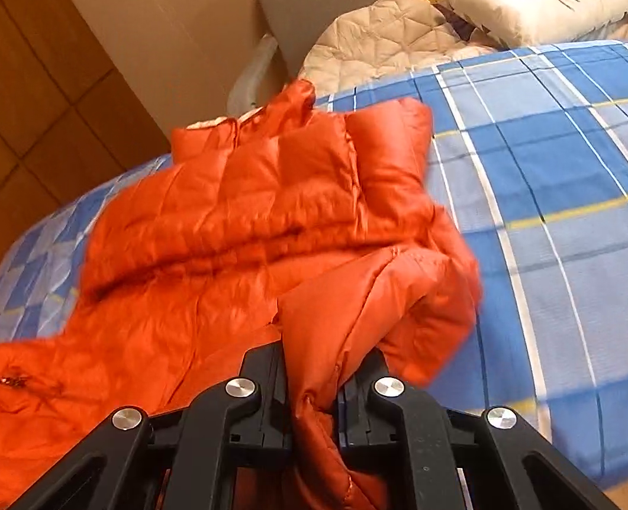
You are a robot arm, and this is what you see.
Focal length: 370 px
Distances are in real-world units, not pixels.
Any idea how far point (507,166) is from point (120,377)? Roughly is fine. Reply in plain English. From point (507,166) to point (120,377) it is 18 inches.
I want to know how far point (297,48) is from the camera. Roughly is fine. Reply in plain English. The picture puts point (297,48) at a depth of 41 inches.
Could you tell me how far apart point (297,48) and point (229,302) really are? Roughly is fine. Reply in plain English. Point (297,48) and point (229,302) sit about 40 inches from each other.
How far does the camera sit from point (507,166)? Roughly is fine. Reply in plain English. Point (507,166) lies at roughly 13 inches from the camera.
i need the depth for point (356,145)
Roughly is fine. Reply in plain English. Looking through the camera, point (356,145) is about 14 inches away.
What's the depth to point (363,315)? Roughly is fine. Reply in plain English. Point (363,315) has a depth from the camera of 4 inches.
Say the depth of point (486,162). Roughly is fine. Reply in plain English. By my estimate, point (486,162) is 14 inches from the camera.
